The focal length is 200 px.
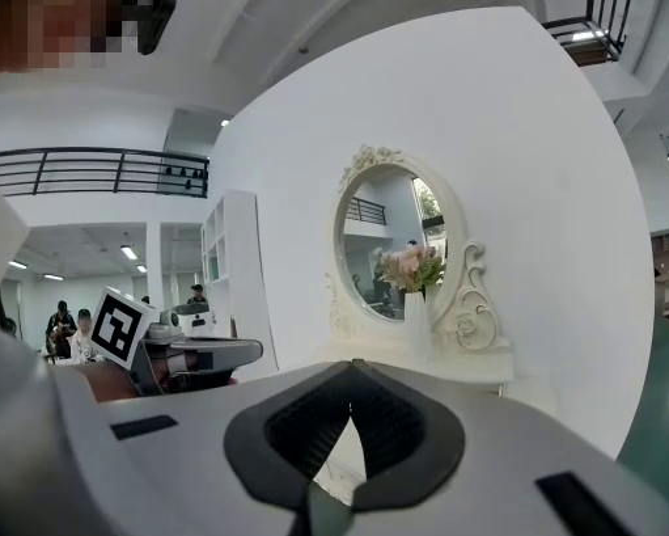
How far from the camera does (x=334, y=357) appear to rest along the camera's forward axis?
72.5cm

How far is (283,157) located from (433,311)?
124.4 centimetres

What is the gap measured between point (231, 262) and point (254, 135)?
3.916 ft

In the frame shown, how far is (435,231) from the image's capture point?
22.34 inches

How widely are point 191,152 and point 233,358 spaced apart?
17.311ft

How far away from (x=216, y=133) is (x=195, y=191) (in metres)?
1.989

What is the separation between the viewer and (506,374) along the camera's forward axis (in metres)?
0.331

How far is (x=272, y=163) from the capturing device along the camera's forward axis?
4.224 ft

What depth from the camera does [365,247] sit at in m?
0.778

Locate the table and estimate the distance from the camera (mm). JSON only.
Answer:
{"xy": [457, 363], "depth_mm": 453}

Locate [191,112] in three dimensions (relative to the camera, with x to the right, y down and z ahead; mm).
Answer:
(-3282, -3432, 3239)

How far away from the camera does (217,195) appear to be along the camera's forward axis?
2.418 m

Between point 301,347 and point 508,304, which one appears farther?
point 301,347

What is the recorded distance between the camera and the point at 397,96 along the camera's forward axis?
1.983 ft

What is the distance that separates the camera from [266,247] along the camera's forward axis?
138.5 cm

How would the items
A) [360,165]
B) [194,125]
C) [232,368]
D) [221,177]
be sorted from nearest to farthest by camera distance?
[232,368], [360,165], [221,177], [194,125]

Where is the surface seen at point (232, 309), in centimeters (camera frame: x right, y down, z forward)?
(-69.8, 28.6, 127.5)

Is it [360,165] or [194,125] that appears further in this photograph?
[194,125]
